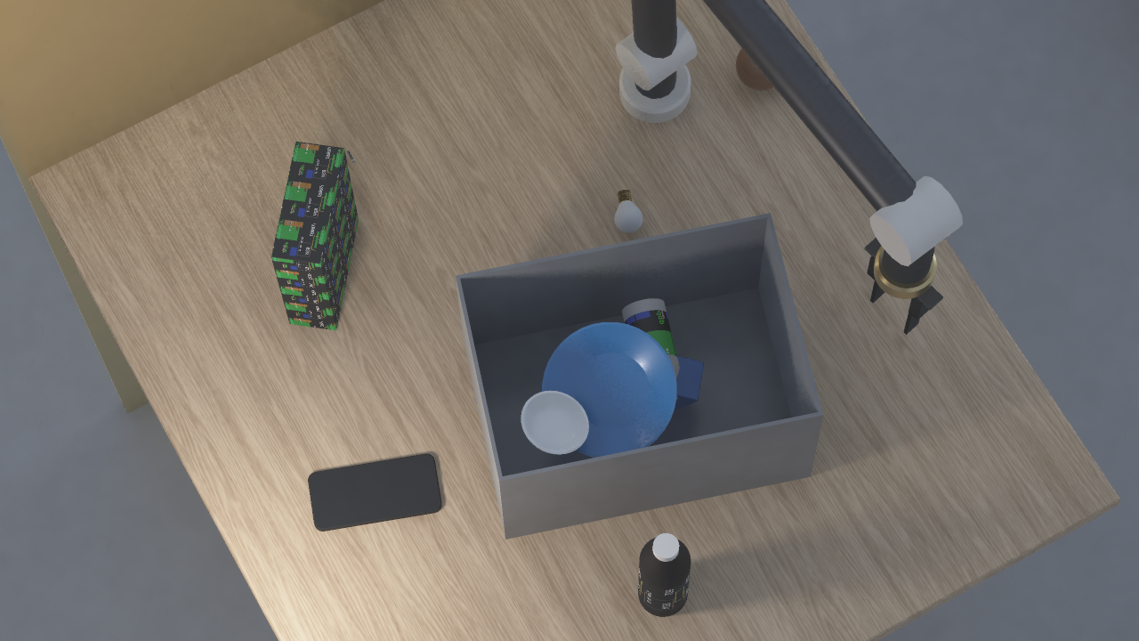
Looking at this photo, what's the depth of the bowl at <554, 422>?
Answer: About 330 cm
How far off is the phone at <375, 492> from whoever took this picture?
Answer: About 342 cm
the depth at the bulb at <627, 213>?
Answer: About 353 cm
